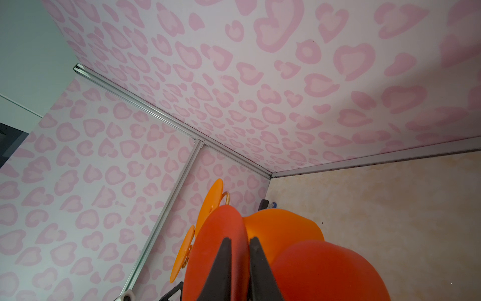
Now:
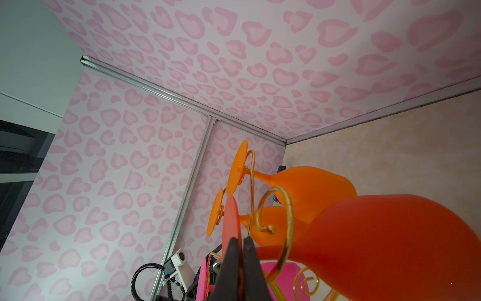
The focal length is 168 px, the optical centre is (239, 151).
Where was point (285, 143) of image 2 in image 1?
[270, 176]
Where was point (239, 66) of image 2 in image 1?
[231, 99]
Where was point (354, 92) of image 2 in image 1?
[336, 139]
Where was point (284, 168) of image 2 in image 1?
[265, 203]
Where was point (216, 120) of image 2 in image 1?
[204, 144]
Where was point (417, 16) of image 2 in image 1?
[389, 85]
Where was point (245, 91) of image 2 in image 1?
[235, 122]
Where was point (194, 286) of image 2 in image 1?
out of view
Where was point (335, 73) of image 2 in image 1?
[319, 119]
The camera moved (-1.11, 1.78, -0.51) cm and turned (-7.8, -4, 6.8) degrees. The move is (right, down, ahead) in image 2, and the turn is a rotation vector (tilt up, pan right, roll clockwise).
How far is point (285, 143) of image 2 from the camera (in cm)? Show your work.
Match in image 1: (270, 176)
Lens distortion: small
With the camera's turn undone = (270, 176) rotated by (7.8, 4, -6.8) degrees = (283, 149)
Parallax in y = 149 − 143 = 6 px, too small to triangulate
Depth ≈ 89.1 cm
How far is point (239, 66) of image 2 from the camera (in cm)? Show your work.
Match in image 1: (231, 99)
Lens distortion: small, but non-square pixels can throw off triangulation
Depth ≈ 47.6 cm
